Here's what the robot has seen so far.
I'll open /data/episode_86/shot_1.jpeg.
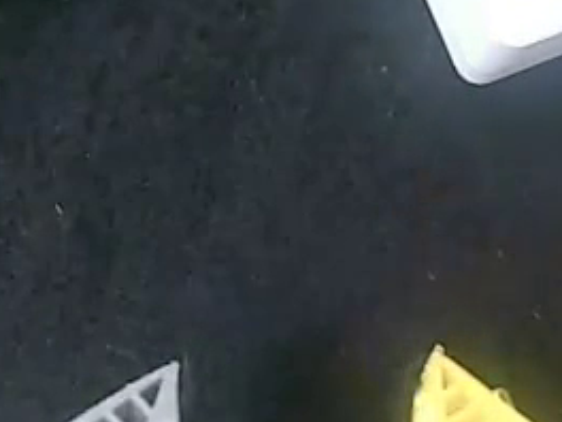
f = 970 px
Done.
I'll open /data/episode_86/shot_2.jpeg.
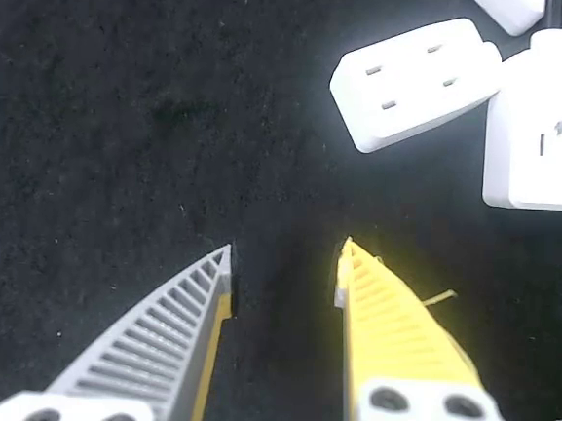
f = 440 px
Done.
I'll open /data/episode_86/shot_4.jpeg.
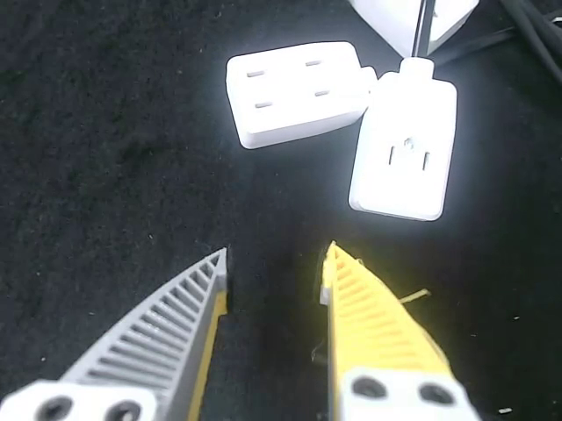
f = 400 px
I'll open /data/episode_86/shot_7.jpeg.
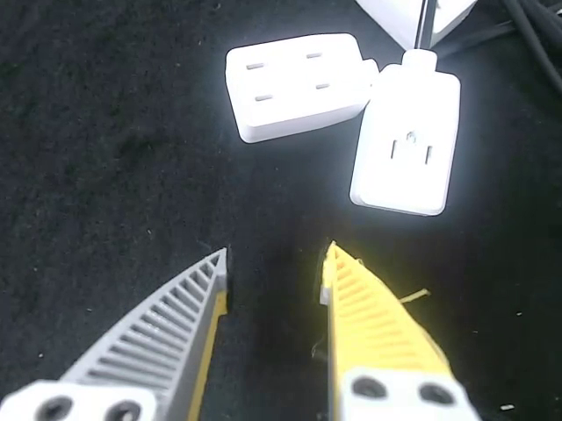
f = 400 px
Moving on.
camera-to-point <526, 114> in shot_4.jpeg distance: 16.0cm.
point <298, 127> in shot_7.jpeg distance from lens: 14.1cm.
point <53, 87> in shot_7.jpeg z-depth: 15.7cm.
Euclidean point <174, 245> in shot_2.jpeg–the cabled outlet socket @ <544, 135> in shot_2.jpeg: 12.1cm.
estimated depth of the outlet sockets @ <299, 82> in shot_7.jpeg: 13.7cm.
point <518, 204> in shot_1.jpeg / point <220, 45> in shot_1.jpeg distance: 5.1cm.
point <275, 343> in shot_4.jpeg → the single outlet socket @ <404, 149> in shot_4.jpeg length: 8.2cm.
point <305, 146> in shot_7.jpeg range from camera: 15.5cm.
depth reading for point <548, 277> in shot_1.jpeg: 14.4cm.
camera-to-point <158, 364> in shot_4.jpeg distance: 8.4cm.
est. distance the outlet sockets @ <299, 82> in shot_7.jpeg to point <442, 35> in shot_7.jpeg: 6.3cm.
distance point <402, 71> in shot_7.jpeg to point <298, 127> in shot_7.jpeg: 4.0cm.
